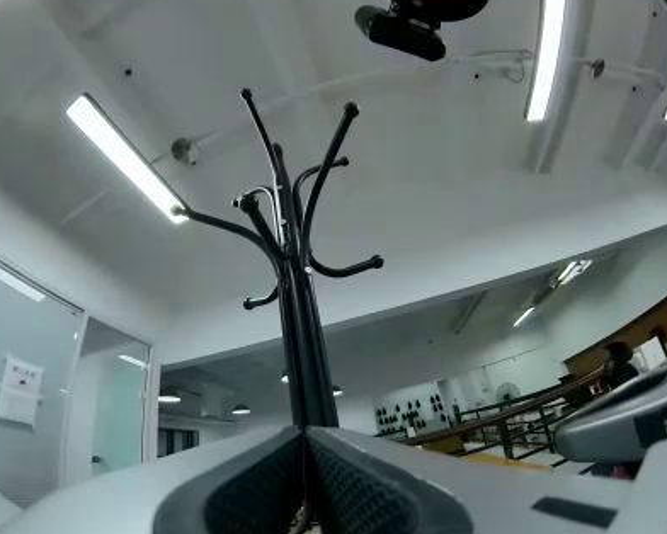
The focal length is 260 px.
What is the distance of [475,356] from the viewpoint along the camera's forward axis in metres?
5.302

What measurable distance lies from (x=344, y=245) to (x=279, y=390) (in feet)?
10.612

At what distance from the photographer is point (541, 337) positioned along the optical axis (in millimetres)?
5301

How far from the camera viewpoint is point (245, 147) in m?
2.410

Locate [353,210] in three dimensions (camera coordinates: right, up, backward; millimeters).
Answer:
(247, 712, -3223)

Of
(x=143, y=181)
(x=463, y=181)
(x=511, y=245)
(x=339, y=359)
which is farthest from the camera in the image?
(x=339, y=359)

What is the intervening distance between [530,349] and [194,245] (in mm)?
7100

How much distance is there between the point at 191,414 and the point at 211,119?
5.392 m

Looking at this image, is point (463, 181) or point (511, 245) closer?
point (511, 245)

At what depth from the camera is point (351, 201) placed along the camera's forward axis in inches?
126.60

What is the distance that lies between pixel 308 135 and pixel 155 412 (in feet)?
11.641

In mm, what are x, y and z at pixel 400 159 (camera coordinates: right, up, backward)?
(789, 1265, -2936)

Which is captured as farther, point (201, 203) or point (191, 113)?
point (201, 203)

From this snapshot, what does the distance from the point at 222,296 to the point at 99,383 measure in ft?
6.465

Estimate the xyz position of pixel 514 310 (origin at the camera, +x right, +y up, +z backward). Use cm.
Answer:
(448.2, -94.6, -569.5)

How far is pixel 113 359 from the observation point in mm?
2396

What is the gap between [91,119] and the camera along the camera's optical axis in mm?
1142

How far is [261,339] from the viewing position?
259.6 centimetres

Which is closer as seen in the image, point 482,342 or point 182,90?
point 182,90

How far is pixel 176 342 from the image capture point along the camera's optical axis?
2767mm

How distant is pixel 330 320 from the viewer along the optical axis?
261.5cm

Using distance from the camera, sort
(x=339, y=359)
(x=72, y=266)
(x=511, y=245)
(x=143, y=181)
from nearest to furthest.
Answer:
(x=143, y=181) < (x=72, y=266) < (x=511, y=245) < (x=339, y=359)

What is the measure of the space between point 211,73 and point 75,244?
2151 millimetres
